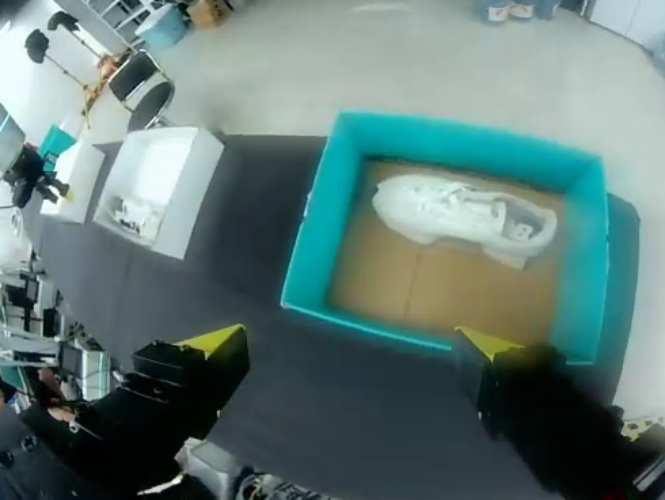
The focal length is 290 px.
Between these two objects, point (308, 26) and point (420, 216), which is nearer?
point (420, 216)

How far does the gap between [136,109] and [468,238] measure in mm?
1834

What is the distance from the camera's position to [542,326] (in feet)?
1.197

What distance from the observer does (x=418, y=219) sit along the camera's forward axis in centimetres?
39.6

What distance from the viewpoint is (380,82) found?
1439 mm

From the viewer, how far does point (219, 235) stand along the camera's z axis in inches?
23.13

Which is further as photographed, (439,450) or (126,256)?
(126,256)

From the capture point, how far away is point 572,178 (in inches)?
12.85

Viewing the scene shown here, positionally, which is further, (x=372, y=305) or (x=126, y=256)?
(x=126, y=256)

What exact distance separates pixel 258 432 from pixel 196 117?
2131 millimetres

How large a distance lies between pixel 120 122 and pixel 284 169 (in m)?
3.063

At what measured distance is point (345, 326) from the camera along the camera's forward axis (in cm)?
47.2

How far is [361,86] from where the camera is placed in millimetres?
1469

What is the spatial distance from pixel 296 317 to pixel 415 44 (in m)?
1.800

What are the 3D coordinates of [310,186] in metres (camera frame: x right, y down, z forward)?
(-0.044, -0.122, 0.546)

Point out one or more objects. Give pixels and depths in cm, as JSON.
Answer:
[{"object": "white shoebox", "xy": [152, 184], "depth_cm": 70.3}, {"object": "teal shoebox", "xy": [315, 250], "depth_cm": 40.1}]

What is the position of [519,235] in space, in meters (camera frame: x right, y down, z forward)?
(0.280, -0.016, 0.365)

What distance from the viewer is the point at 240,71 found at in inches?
72.12
